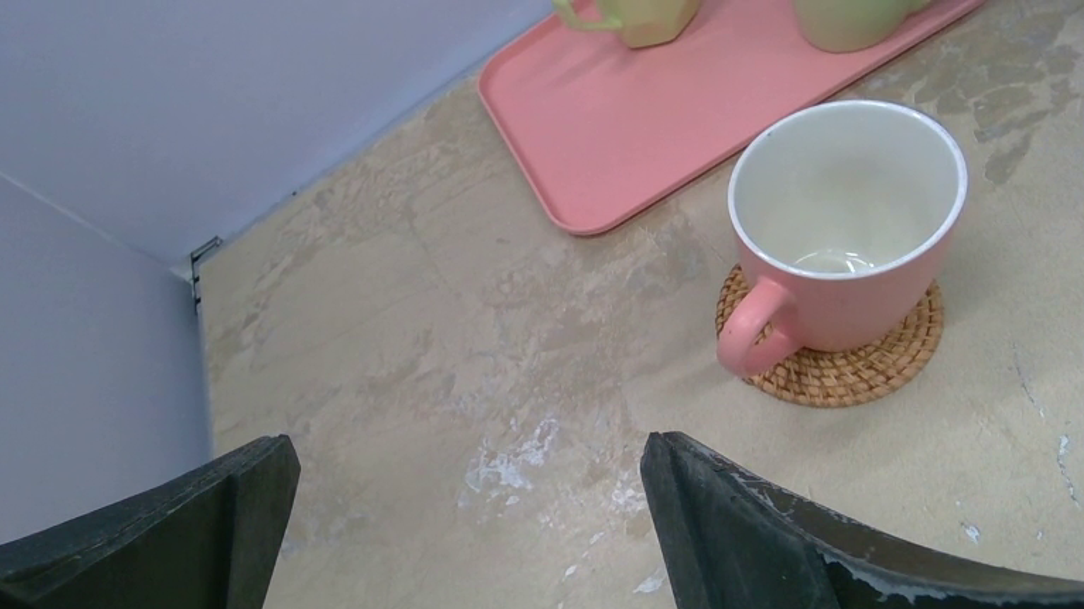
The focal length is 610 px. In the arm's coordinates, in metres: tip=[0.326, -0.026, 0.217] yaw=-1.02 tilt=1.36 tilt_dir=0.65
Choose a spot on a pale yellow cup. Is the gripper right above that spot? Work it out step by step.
Pale yellow cup: pixel (837, 31)
Spot straight below the gripper: (658, 569)
Offset right in the image ≈ 0.157 m
Offset up in the image ≈ 0.304 m
Image right, in the arm's axes = (cos(yaw), sin(yaw)) = (cos(-1.02), sin(-1.02)) = (0.523, -0.852)
Image up, in the arm's axes = (-sin(yaw), cos(yaw)) = (0.852, 0.523)
Move = offset right * image right + offset up * image up = 0.157 * (0.523, -0.852) + 0.304 * (0.852, 0.523) = (0.341, 0.025) m
Target = tip + move = (0.326, -0.026) + (0.341, 0.025) = (0.667, -0.001) m
Distance to move = sqrt(0.341^2 + 0.025^2) = 0.342 m
Lined up (within 0.02 m)? 0.342 >= 0.02, so no
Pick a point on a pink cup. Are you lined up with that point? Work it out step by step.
Pink cup: pixel (850, 177)
Spot straight below the gripper: (658, 569)
Offset right in the image ≈ 0.123 m
Offset up in the image ≈ 0.149 m
Image right, in the arm's axes = (cos(yaw), sin(yaw)) = (cos(-1.02), sin(-1.02)) = (0.523, -0.852)
Image up, in the arm's axes = (-sin(yaw), cos(yaw)) = (0.852, 0.523)
Move = offset right * image right + offset up * image up = 0.123 * (0.523, -0.852) + 0.149 * (0.852, 0.523) = (0.191, -0.027) m
Target = tip + move = (0.326, -0.026) + (0.191, -0.027) = (0.517, -0.053) m
Distance to move = sqrt(0.191^2 + (-0.027)^2) = 0.193 m
Lined up (within 0.02 m)? 0.193 >= 0.02, so no
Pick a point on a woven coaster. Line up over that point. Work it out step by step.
Woven coaster: pixel (821, 380)
Spot straight below the gripper: (658, 569)
Offset right in the image ≈ 0.096 m
Offset up in the image ≈ 0.083 m
Image right, in the arm's axes = (cos(yaw), sin(yaw)) = (cos(-1.02), sin(-1.02)) = (0.523, -0.852)
Image up, in the arm's axes = (-sin(yaw), cos(yaw)) = (0.852, 0.523)
Move = offset right * image right + offset up * image up = 0.096 * (0.523, -0.852) + 0.083 * (0.852, 0.523) = (0.121, -0.038) m
Target = tip + move = (0.326, -0.026) + (0.121, -0.038) = (0.447, -0.064) m
Distance to move = sqrt(0.121^2 + (-0.038)^2) = 0.127 m
Lined up to begin with (within 0.02 m)? 0.127 >= 0.02, so no
